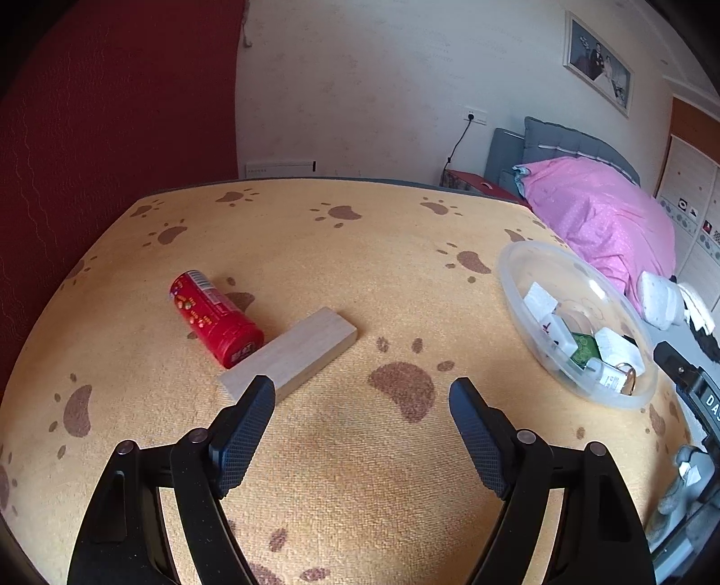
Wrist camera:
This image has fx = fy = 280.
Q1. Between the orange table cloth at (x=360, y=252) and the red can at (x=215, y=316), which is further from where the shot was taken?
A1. the orange table cloth

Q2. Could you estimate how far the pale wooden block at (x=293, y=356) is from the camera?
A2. 6.3 inches

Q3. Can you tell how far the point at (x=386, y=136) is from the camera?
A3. 53.6 inches

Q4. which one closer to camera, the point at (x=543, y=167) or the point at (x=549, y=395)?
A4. the point at (x=549, y=395)

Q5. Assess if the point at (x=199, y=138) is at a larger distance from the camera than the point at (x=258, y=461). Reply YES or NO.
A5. YES

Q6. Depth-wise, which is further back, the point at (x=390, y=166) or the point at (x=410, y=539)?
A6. the point at (x=390, y=166)

